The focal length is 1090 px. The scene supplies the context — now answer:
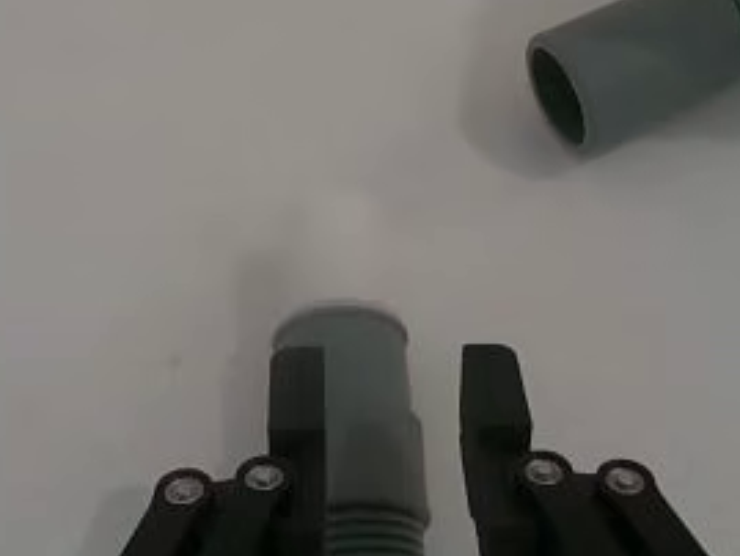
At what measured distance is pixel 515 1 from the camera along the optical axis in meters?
0.23

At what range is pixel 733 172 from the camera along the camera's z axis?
206mm

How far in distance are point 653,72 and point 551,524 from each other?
0.09 meters

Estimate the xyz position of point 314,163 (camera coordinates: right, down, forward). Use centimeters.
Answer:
(-1.0, -2.1, 19.8)

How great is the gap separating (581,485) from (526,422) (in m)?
0.01

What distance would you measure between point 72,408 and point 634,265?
0.324 feet

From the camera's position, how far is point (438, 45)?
216 mm

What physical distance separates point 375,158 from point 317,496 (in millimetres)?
76

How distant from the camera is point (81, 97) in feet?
0.66

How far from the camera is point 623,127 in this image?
0.20 meters

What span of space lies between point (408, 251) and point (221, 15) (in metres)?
0.07

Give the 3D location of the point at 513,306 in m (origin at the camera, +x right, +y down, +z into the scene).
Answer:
(0.024, 0.005, 0.186)

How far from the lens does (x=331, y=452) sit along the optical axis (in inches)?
6.10

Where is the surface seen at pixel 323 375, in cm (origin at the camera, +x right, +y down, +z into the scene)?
(-0.7, 1.4, 15.9)

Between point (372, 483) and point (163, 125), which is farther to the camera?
point (163, 125)

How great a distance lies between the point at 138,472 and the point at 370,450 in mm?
36

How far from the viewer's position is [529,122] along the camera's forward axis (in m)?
0.21

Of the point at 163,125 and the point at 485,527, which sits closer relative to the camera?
the point at 485,527

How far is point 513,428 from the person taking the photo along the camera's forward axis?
14.9 centimetres

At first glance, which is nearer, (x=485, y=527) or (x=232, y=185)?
(x=485, y=527)

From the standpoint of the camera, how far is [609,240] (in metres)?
0.20
